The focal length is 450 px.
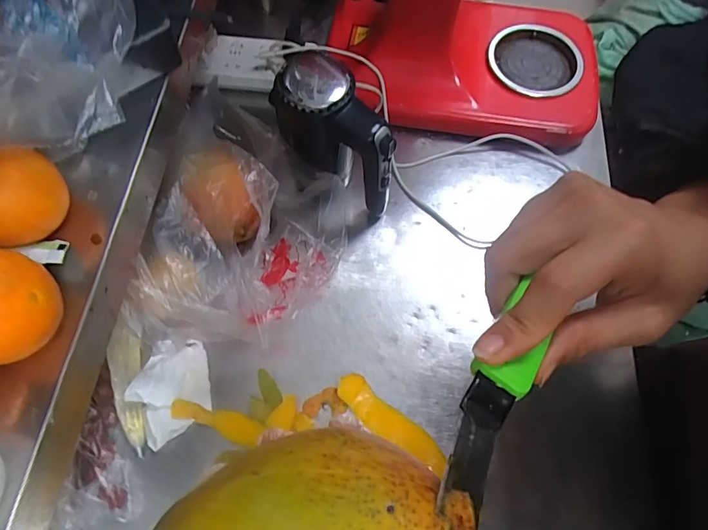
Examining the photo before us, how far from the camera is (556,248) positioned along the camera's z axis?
230 millimetres

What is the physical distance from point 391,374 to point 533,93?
16.64 inches

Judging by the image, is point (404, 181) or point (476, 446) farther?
point (404, 181)

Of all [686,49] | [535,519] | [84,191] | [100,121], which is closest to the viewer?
[100,121]

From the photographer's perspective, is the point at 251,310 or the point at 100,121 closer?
the point at 100,121

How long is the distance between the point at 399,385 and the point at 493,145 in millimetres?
352

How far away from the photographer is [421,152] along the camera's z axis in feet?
2.04

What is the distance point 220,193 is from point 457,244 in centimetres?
30.6

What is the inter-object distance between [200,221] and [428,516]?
30.9 centimetres

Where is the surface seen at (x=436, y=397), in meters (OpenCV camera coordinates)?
(0.091, 0.146, 0.501)

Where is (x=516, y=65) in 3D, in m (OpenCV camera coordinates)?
(0.225, -0.277, 0.627)

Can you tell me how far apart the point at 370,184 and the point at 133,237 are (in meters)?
0.27

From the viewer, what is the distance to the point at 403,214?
58.1 cm

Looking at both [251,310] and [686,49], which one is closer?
[251,310]

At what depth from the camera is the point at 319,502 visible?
0.512 ft

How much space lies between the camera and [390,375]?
50.7cm

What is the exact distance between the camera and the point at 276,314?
46.2cm

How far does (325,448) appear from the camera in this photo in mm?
176

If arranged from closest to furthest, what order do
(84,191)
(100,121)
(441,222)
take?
(100,121), (84,191), (441,222)

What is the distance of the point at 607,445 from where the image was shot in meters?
0.45

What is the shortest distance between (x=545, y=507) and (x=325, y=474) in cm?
39.8

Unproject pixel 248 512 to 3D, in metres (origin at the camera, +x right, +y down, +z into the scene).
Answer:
(-0.036, 0.086, 0.158)

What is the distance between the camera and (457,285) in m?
0.55
